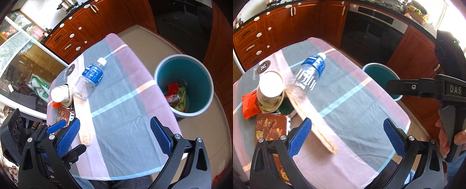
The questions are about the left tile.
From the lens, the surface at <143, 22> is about 32.8 inches away.
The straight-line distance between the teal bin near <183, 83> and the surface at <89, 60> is 18.9 inches.
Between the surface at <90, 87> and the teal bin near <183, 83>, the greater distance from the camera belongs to the teal bin near <183, 83>.
